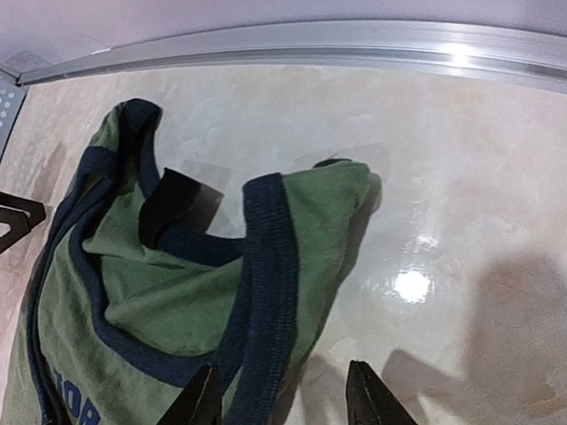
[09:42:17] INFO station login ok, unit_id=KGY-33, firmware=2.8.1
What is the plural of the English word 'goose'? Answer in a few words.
Geese

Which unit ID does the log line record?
KGY-33

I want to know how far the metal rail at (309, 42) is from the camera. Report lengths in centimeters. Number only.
18.9

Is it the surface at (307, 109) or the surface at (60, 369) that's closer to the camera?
surface at (307, 109)

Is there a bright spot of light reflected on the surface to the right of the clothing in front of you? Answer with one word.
Yes

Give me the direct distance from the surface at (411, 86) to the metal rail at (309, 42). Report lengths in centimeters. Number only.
7.4

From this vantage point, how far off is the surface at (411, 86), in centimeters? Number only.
14.5

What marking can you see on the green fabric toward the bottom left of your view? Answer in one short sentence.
There is dark navy lettering on the fabric.

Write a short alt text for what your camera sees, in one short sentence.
A green sleeveless top with navy trim lies on a shiny pale surface near a metal rail.

